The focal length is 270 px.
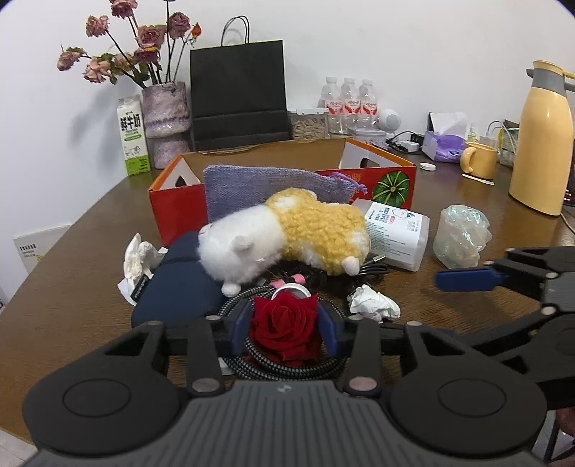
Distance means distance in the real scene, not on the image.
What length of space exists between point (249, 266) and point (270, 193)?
81mm

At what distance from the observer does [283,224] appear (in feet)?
0.692

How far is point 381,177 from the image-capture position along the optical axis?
30.6cm

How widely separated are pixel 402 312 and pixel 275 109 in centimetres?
62.4

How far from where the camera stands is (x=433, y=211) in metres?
0.360

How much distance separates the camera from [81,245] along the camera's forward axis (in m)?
0.320

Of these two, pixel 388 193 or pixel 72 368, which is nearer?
pixel 72 368

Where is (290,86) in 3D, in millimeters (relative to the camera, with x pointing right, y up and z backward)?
(16, 472, -727)

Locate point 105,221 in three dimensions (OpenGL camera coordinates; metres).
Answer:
(-0.311, 0.033, -0.389)

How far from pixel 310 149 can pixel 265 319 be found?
0.408m

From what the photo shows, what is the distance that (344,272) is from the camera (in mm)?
199

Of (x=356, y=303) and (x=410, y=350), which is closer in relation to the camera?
(x=410, y=350)

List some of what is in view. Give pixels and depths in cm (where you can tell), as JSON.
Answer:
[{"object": "plush toy", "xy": [284, 230], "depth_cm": 21.1}, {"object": "braided cable", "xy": [230, 305]}]

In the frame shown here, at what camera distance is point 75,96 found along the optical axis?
587 millimetres

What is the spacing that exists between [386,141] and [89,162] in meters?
1.001

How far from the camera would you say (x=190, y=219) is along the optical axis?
0.916 feet

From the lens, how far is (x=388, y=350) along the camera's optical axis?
9.4 cm

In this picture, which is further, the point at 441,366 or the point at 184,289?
the point at 184,289
